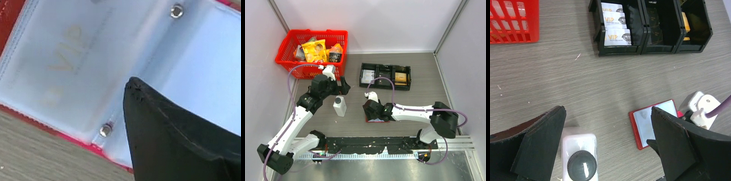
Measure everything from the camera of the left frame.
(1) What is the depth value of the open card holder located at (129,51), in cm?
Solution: 18.0 cm
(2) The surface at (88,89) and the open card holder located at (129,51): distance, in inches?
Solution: 1.2 in
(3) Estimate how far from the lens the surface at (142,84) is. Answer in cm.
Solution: 13.8 cm
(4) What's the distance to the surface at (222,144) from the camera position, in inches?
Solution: 3.4 in
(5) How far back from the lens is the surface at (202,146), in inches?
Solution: 3.3 in
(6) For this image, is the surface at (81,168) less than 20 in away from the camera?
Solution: Yep
